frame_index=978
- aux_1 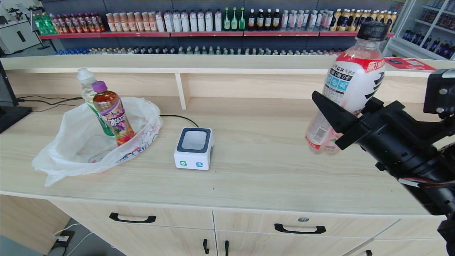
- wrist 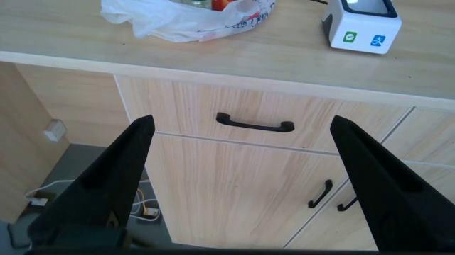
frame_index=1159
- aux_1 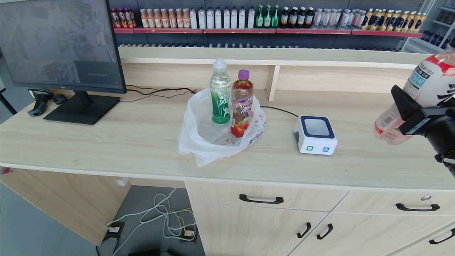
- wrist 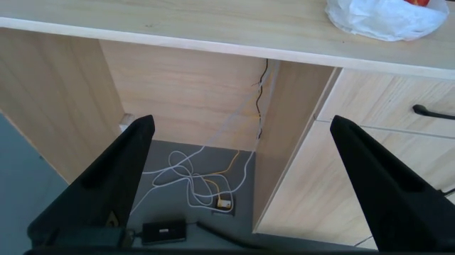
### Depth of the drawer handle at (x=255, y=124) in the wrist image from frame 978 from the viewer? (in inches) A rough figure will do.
15 inches.

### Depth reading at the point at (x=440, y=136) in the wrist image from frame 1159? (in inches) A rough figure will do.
Roughly 19 inches from the viewpoint.

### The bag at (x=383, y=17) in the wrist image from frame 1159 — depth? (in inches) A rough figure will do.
That's 15 inches.

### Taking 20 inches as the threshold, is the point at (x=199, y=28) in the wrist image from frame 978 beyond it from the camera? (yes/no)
No.

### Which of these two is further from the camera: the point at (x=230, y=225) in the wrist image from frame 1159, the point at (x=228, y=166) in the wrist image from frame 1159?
The point at (x=228, y=166) in the wrist image from frame 1159 is the more distant one.

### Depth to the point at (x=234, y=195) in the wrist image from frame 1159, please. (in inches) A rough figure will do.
47 inches from the camera.

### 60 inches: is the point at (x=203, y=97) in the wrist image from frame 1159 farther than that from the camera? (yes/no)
No.

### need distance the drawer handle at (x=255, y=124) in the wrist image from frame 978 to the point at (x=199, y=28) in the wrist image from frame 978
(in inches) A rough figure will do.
approx 7 inches

